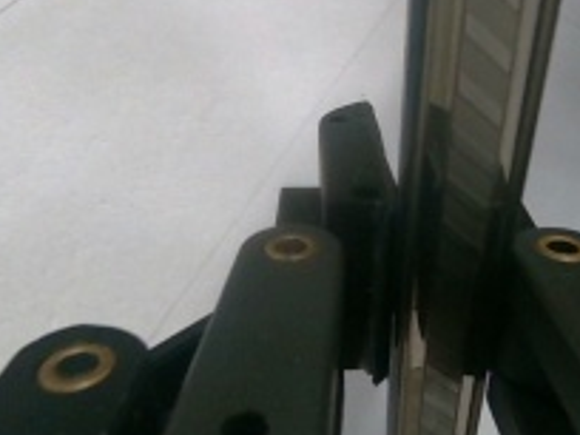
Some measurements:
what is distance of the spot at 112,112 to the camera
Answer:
Approximately 18.2 centimetres.
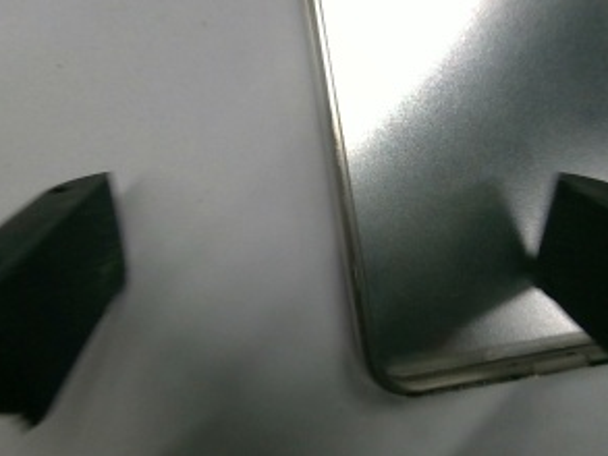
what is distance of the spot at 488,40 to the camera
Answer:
Approximately 10.3 centimetres.
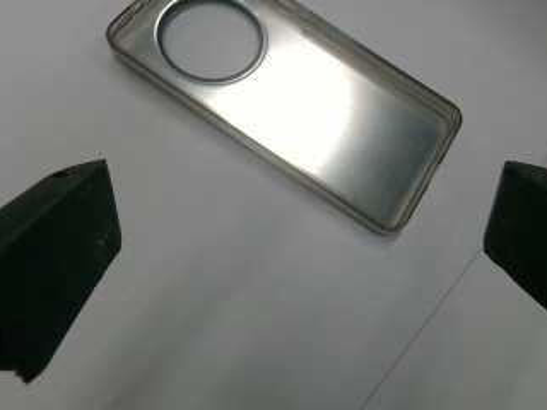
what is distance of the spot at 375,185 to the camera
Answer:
Approximately 17.5 centimetres.
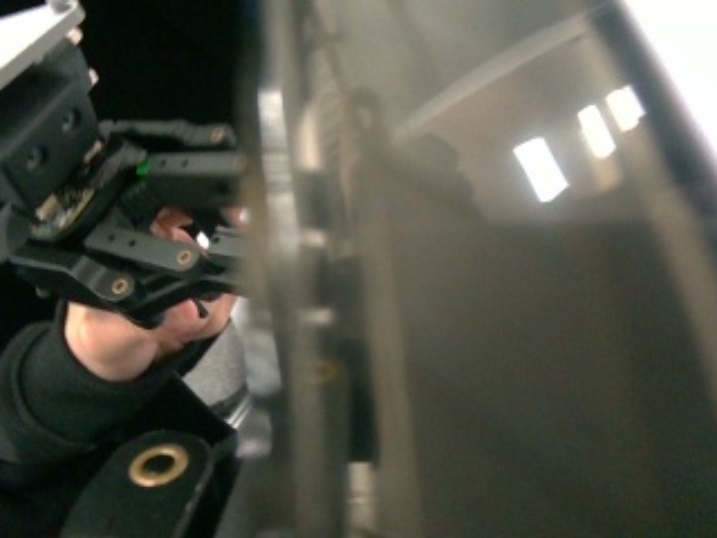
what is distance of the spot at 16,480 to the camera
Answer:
Approximately 27.0 centimetres.
